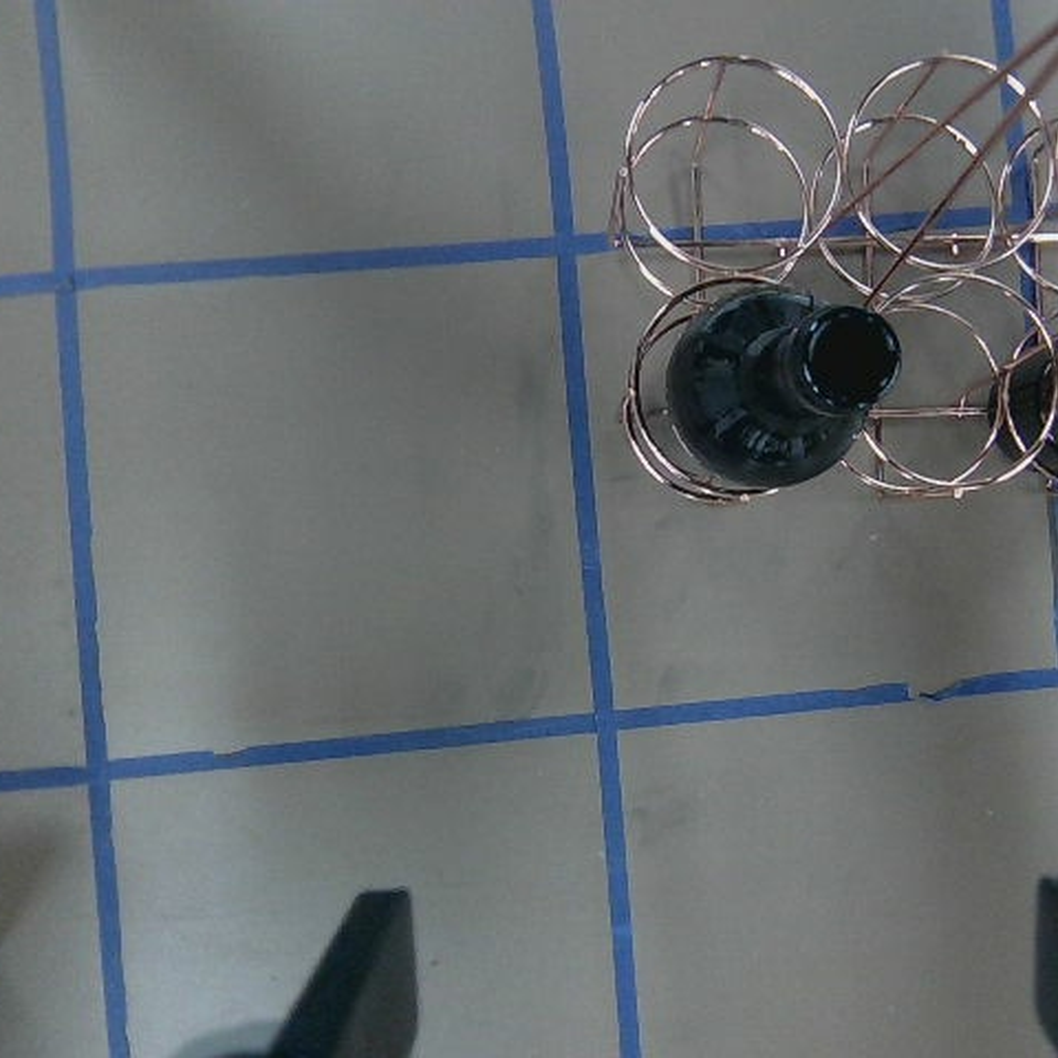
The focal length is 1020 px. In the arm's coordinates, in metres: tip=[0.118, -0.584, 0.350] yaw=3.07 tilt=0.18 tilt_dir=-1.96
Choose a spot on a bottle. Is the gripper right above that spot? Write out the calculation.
Bottle: at (776, 373)
Going straight down, the gripper lands at: (630, 702)
Offset right in the picture ≈ 0.033 m
Offset up in the picture ≈ 0.112 m
Picture right, in the arm's axes = (cos(yaw), sin(yaw)) = (cos(3.07), sin(3.07)) = (-0.997, 0.072)
Picture up, in the arm's axes = (-sin(yaw), cos(yaw)) = (-0.072, -0.997)
Move = offset right · picture right + offset up · picture up = 0.033 · (-0.997, 0.072) + 0.112 · (-0.072, -0.997) = (-0.041, -0.109) m
Target = tip + move = (0.118, -0.584) + (-0.041, -0.109) = (0.077, -0.693) m
Length of the move = √((-0.041)² + (-0.109)²) = 0.116 m
Lined up (within 0.02 m)? 0.116 ≥ 0.02, so no
